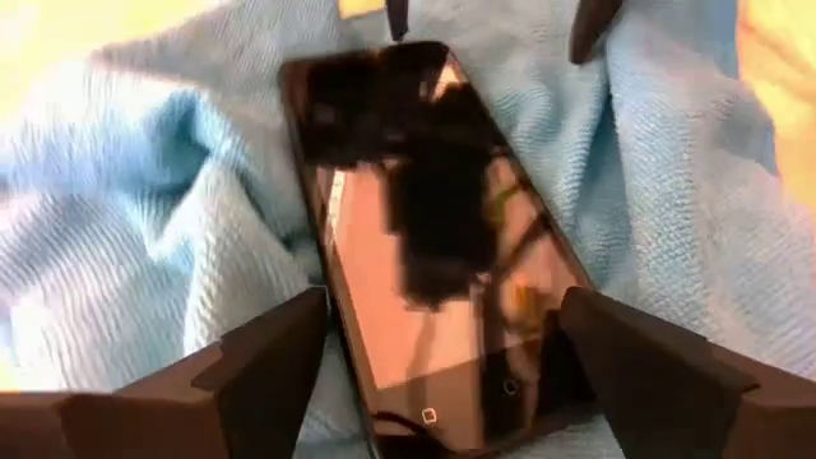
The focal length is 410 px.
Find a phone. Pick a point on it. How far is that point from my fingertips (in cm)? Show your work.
Where the fingertips would meet: pixel (450, 305), depth ~ 11.0 cm
Phone: pixel (451, 267), depth ~ 12.0 cm
Ahead = object depth - fingertip depth = 12.0 - 11.0 = 1.0 cm
Right of the fingertips ~ 0.2 cm
Down from the fingertips ~ -0.9 cm
Straight-line distance = sqrt(ahead**2 + right**2 + down**2) = sqrt(1.0**2 + 0.2**2 + (-0.9)**2) = 1.4 cm
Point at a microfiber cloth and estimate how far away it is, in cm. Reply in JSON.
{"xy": [157, 244], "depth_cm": 12.7}
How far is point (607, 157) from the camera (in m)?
0.145
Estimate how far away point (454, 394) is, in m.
0.104
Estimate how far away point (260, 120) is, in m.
0.145
